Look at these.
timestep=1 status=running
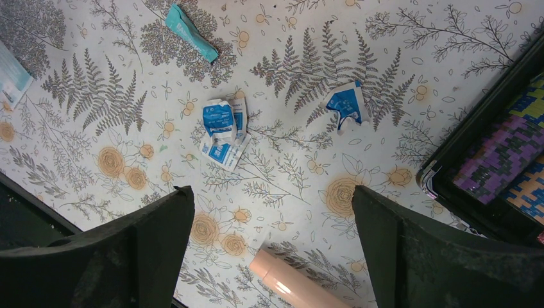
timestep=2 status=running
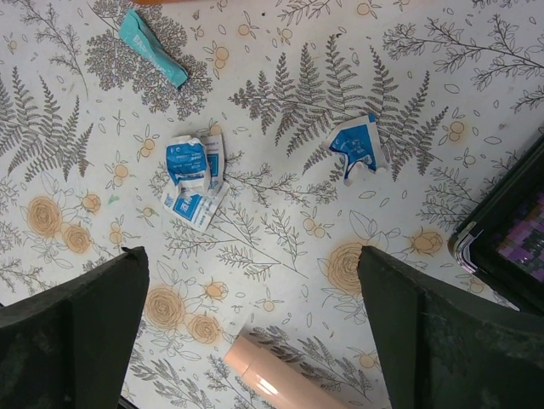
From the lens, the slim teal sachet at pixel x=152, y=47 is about eleven inches away.
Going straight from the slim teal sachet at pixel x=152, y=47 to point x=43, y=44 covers five inches.
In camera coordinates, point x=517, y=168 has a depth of ten inches.
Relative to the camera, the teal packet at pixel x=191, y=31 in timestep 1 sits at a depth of eleven inches.
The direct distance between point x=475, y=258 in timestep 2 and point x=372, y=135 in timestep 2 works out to four inches.
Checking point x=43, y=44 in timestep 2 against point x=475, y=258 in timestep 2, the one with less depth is point x=475, y=258 in timestep 2.
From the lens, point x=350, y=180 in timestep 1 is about eleven inches away.
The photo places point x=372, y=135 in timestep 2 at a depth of eleven inches.
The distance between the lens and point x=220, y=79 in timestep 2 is eleven inches.
